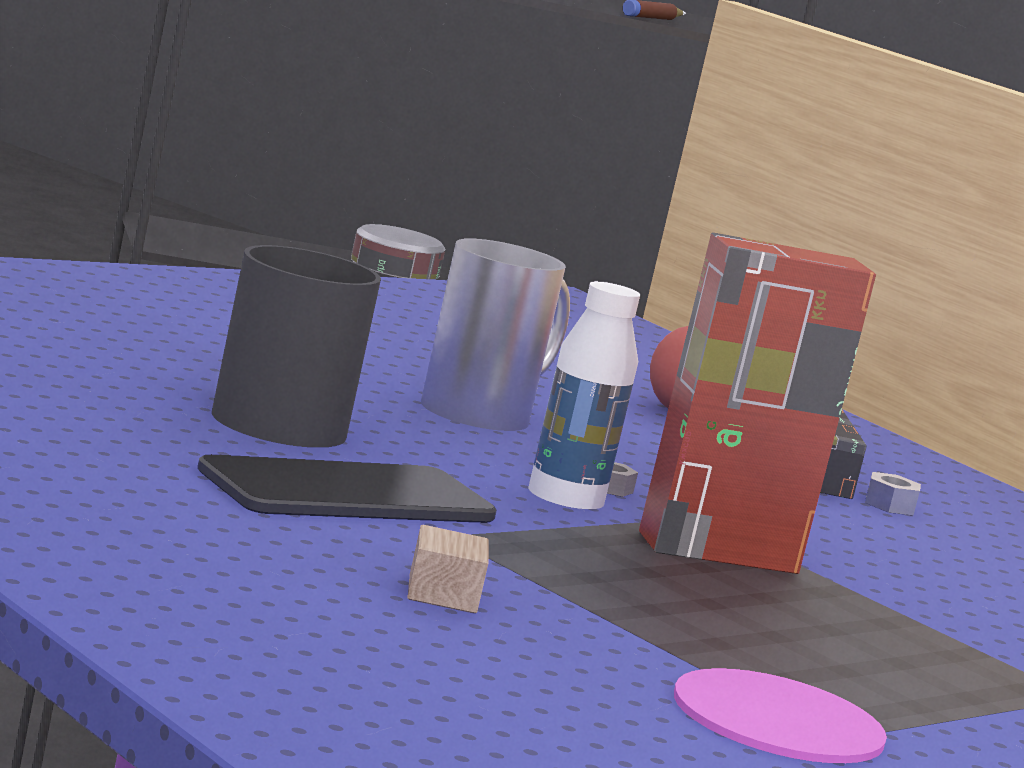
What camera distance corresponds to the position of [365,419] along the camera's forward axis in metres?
1.733

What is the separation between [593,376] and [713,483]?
3.89 inches

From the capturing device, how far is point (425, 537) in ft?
4.654

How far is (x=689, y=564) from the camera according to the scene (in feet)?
5.185

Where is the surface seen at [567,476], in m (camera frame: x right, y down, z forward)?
(0.032, 0.054, 1.638)

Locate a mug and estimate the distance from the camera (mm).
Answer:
(495, 334), 1762 mm

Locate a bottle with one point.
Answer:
[588,401]

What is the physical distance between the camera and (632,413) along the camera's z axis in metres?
1.906

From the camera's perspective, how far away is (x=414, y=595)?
140.6 centimetres

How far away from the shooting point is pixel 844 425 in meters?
1.840

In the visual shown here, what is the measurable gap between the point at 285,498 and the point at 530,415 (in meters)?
0.332

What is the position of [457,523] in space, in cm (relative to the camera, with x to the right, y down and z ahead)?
(-3.0, 7.7, 155.8)

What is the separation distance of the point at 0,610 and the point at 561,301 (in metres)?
0.635

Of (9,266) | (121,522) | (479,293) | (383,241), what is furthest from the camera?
(383,241)

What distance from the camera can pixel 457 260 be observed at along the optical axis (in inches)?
69.77

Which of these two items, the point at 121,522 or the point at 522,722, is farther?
the point at 121,522

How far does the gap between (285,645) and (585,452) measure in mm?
373

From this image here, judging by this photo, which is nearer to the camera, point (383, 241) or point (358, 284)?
point (358, 284)

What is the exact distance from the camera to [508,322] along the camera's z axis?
1.760m
